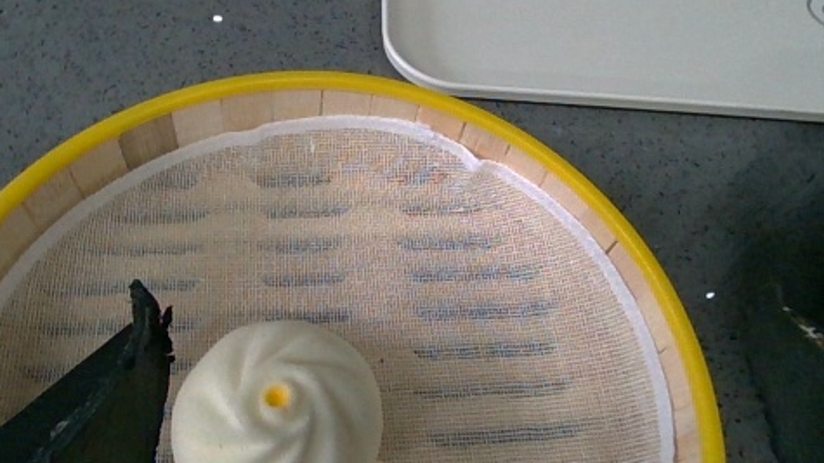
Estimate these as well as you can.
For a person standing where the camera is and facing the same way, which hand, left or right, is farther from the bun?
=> right
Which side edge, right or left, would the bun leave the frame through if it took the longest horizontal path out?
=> right
